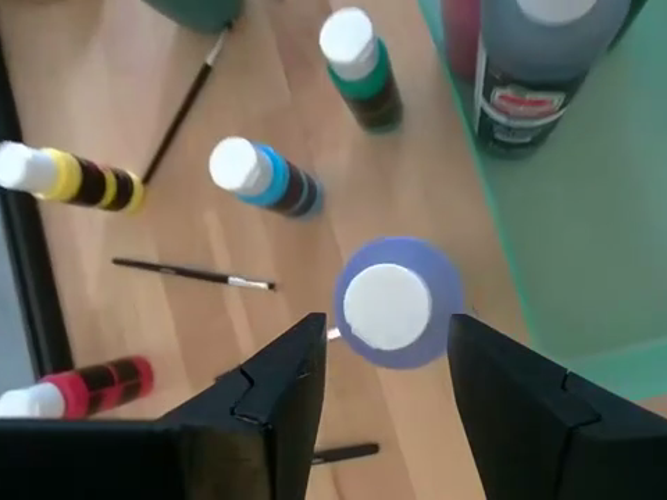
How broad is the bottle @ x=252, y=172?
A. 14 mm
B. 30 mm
B

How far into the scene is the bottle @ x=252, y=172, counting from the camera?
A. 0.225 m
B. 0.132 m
A

